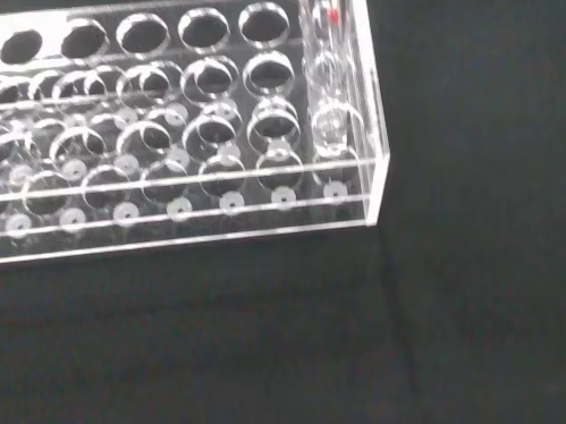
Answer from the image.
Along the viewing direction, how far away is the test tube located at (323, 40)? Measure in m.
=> Measured from the camera, the test tube located at (323, 40) is 0.250 m away.
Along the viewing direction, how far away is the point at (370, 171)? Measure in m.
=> Measured from the camera, the point at (370, 171) is 0.268 m away.
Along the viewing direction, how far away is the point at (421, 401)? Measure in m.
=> Measured from the camera, the point at (421, 401) is 0.284 m away.
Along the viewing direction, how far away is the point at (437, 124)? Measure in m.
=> Measured from the camera, the point at (437, 124) is 0.329 m away.
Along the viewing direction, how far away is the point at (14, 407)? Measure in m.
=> Measured from the camera, the point at (14, 407) is 0.295 m away.
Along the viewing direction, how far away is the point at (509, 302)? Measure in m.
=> Measured from the camera, the point at (509, 302) is 0.296 m away.
